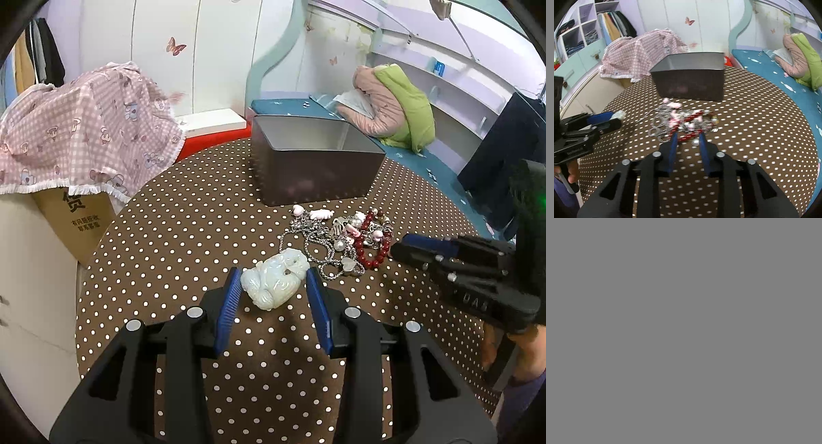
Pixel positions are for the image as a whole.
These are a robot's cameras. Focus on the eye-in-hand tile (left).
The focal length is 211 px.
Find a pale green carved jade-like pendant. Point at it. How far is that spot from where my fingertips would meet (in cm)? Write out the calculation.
Where the fingertips would meet: pixel (272, 274), depth ≈ 13.1 cm
Pale green carved jade-like pendant: pixel (274, 283), depth ≈ 11.7 cm
Ahead = object depth − fingertip depth = 11.7 − 13.1 = -1.4 cm
Right of the fingertips ≈ 0.1 cm
Down from the fingertips ≈ 0.2 cm
Total distance = √(ahead² + right² + down²) = √((-1.4)² + 0.1² + 0.2²) = 1.4 cm
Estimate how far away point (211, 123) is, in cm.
110.0
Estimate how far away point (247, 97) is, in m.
1.302
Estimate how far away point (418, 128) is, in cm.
99.5
